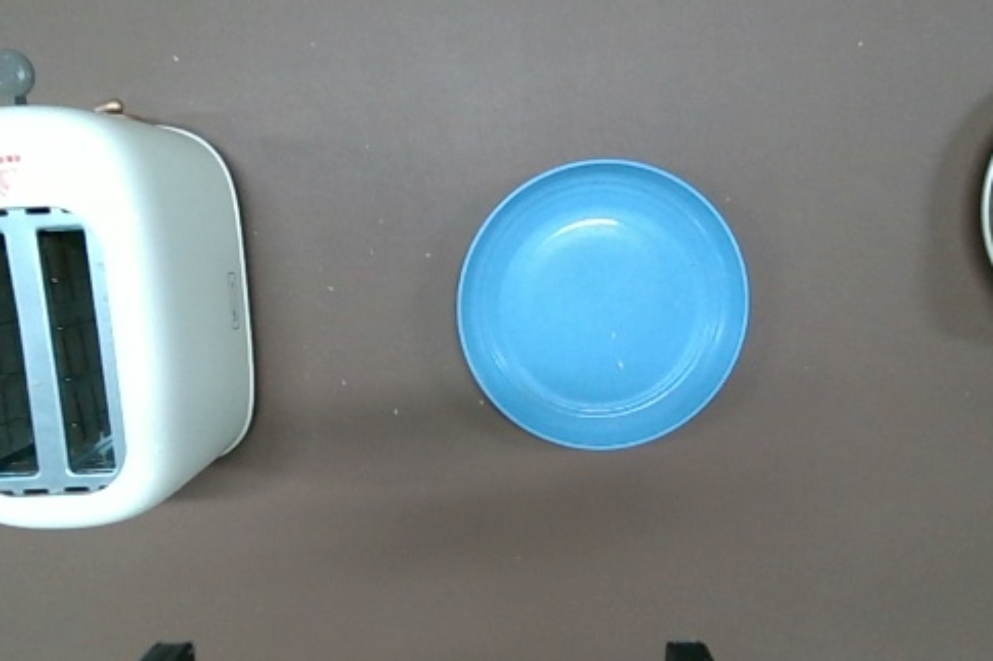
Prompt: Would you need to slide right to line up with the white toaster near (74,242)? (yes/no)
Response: No.

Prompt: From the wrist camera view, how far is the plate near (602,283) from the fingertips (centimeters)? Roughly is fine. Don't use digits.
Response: Forty-two centimetres.

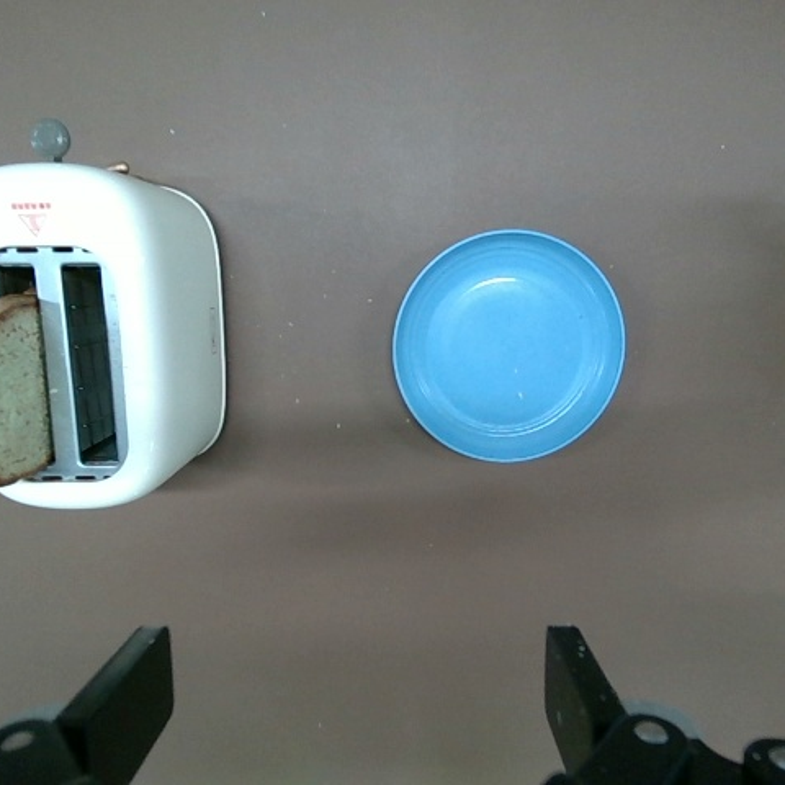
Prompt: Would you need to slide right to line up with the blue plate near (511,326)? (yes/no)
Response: Yes.

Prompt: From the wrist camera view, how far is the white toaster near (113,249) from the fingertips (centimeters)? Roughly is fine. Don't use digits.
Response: Thirty-two centimetres.

